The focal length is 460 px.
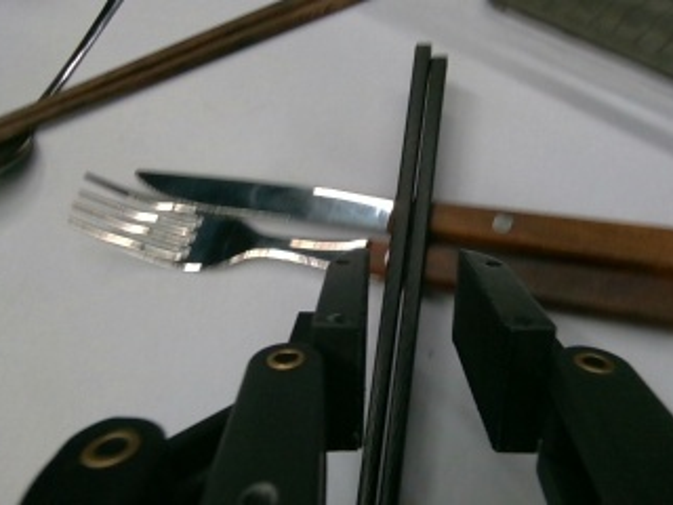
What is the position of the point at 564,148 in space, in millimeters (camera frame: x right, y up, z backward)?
(84, 38, -163)

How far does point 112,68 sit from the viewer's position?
0.23 m

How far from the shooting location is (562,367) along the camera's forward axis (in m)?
0.07

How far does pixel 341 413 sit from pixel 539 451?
3.2 cm

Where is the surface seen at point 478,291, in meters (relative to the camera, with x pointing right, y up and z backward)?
(0.026, -0.007, -0.083)

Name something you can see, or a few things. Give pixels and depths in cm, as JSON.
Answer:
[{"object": "black chopsticks", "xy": [406, 211], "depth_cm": 15.3}]

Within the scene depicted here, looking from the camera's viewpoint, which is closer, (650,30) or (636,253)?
(636,253)

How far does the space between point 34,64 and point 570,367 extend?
0.28 meters

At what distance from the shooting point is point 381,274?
0.487 feet

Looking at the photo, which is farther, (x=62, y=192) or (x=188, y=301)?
(x=62, y=192)

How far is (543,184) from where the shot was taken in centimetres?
15.7

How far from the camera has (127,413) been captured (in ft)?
0.49

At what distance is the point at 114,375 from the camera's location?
6.11 inches

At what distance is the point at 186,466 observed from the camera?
0.06 meters

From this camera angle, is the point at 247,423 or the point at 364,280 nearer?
the point at 247,423

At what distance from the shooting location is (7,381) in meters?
0.16

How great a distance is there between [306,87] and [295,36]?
3.5cm
